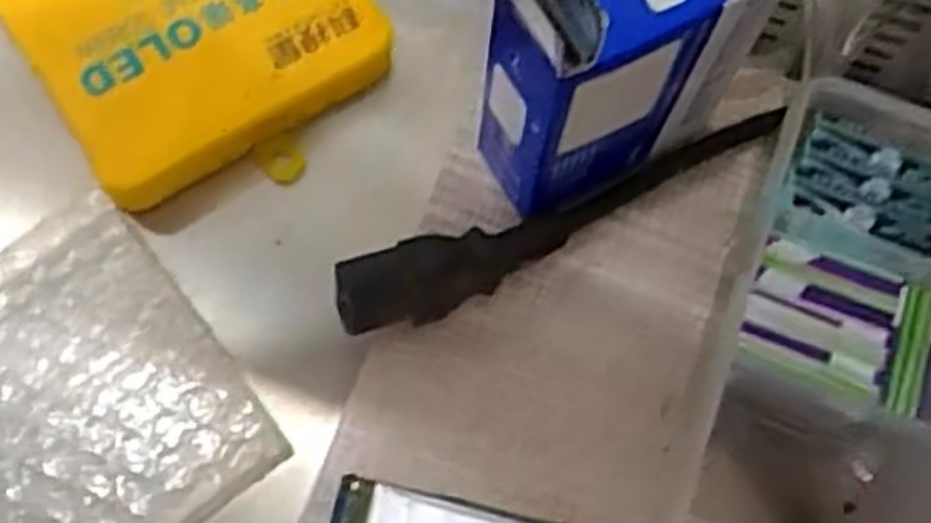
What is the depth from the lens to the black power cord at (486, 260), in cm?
30.9
